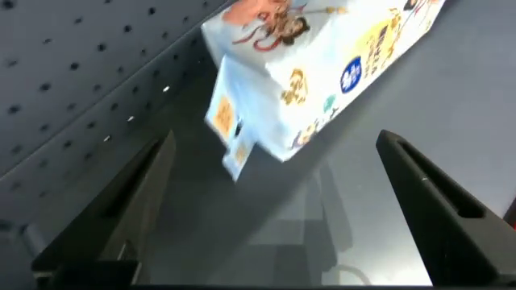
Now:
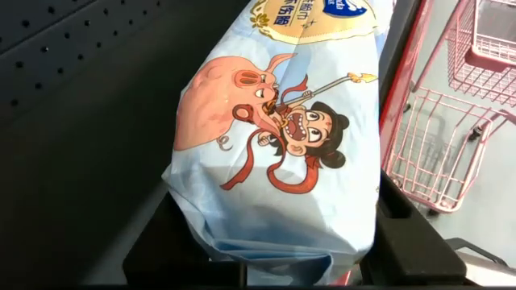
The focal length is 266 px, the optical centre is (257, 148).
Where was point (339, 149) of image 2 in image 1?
moved
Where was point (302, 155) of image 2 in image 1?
moved
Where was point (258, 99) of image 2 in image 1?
moved
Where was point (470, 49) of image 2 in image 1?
out of view
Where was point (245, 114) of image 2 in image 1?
moved
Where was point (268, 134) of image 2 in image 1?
moved
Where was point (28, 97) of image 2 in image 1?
[189, 67]
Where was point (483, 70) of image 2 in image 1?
out of view
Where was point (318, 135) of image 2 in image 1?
moved
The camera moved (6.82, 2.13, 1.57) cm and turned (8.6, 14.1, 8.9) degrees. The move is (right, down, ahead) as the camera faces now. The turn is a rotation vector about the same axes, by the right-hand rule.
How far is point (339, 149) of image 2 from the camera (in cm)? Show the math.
Match in image 1: it moved, so can't triangulate
Depth ≈ 7.5 cm
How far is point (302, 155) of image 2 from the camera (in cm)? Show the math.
Match in image 1: it moved, so can't triangulate
Depth ≈ 7.4 cm
